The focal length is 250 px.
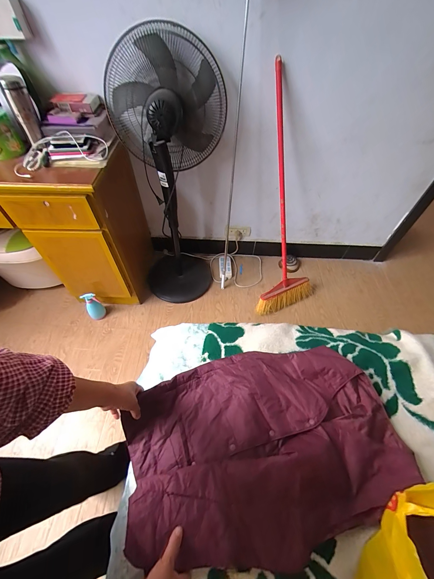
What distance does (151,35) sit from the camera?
0.874m

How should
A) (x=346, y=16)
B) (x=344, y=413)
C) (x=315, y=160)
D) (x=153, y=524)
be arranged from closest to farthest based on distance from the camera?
(x=153, y=524), (x=344, y=413), (x=346, y=16), (x=315, y=160)

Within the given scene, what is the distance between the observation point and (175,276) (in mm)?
1529

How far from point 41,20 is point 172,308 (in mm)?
1243

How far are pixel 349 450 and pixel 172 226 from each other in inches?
43.01

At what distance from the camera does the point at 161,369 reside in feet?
2.426

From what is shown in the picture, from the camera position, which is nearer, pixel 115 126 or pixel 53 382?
pixel 53 382

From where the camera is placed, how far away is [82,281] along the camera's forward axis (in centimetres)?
126.0

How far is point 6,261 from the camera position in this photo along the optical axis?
1235 millimetres

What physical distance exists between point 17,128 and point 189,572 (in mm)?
1382

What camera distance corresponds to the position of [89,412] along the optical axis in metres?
1.088

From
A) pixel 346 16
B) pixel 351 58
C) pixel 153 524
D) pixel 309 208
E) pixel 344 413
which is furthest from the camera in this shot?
pixel 309 208

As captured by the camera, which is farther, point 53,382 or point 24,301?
point 24,301

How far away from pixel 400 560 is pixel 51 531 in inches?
42.14

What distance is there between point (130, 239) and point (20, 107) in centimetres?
69.7

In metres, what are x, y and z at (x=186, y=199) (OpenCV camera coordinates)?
(-0.164, -0.489, 1.347)

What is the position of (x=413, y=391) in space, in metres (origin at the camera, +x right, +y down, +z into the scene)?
(0.521, 0.272, 0.659)

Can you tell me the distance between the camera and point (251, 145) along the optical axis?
1119 millimetres

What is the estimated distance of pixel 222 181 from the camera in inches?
50.17

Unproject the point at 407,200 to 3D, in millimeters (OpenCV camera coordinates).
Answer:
(1026, -480, 1332)

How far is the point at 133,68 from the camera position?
3.307 feet

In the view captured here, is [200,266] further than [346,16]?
Yes

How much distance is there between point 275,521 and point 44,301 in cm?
156.2
